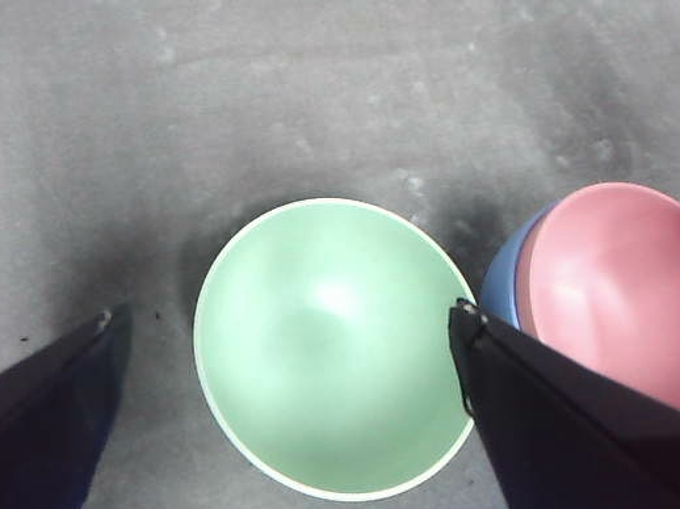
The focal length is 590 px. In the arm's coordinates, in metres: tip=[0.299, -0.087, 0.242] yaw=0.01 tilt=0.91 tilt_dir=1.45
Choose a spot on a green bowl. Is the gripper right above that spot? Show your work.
Green bowl: at (327, 373)
Where the gripper would land: (235, 439)
Gap right in the picture ≈ 0.057 m
Gap up in the picture ≈ 0.048 m
Picture right, in the arm's axes = (cos(yaw), sin(yaw)) = (cos(0.01), sin(0.01)) = (1.000, 0.010)
Picture up, in the arm's axes = (-sin(yaw), cos(yaw)) = (-0.010, 1.000)
Move = gap right × picture right + gap up × picture up = 0.057 × (1.000, 0.010) + 0.048 × (-0.010, 1.000) = (0.057, 0.049) m
New position = tip + move = (0.299, -0.087) + (0.057, 0.049) = (0.356, -0.038) m
Length of the move = √(0.057² + 0.049²) = 0.075 m
Lined up (within 0.02 m)? 0.075 ≥ 0.02, so no
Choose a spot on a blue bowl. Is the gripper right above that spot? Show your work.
Blue bowl: at (499, 281)
Where the gripper would land: (235, 439)
Gap right in the picture ≈ 0.131 m
Gap up in the picture ≈ 0.077 m
Picture right, in the arm's axes = (cos(yaw), sin(yaw)) = (cos(0.01), sin(0.01)) = (1.000, 0.010)
Picture up, in the arm's axes = (-sin(yaw), cos(yaw)) = (-0.010, 1.000)
Move = gap right × picture right + gap up × picture up = 0.131 × (1.000, 0.010) + 0.077 × (-0.010, 1.000) = (0.130, 0.078) m
New position = tip + move = (0.299, -0.087) + (0.130, 0.078) = (0.429, -0.009) m
Length of the move = √(0.130² + 0.078²) = 0.152 m
Lined up (within 0.02 m)? 0.152 ≥ 0.02, so no
